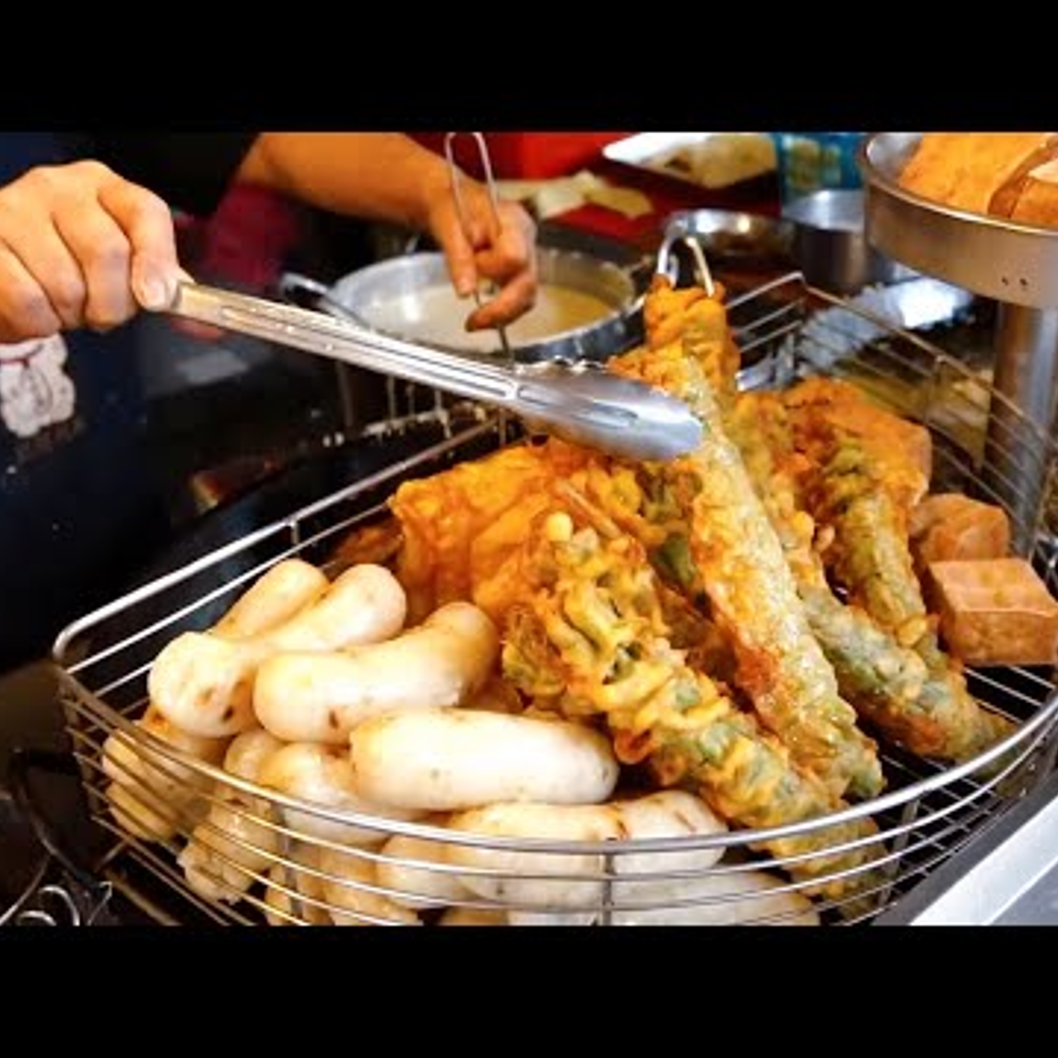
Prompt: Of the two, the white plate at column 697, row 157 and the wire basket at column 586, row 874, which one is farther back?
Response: the white plate

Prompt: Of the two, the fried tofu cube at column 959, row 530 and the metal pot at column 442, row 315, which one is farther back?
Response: the metal pot

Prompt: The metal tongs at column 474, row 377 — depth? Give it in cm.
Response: 95.9 cm

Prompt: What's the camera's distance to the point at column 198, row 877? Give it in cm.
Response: 95.7 cm

